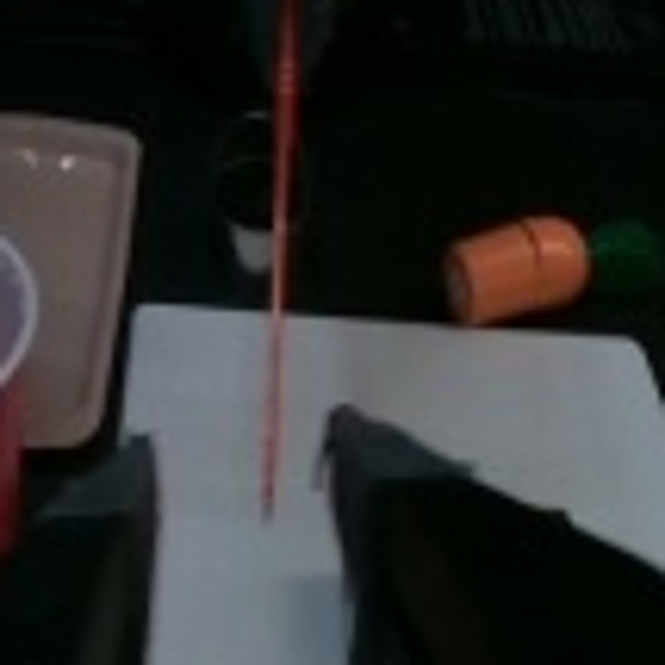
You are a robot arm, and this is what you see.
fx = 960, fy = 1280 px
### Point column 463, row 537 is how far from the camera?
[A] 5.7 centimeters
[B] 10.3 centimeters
B

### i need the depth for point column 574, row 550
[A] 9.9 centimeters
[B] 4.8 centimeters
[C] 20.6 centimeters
A

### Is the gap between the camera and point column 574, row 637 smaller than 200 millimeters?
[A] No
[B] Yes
B

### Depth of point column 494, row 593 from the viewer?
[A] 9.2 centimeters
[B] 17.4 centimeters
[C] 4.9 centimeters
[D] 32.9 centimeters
A

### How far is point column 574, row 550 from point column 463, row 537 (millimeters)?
11 millimeters

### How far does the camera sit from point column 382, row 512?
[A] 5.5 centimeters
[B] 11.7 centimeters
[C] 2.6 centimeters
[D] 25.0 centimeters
B

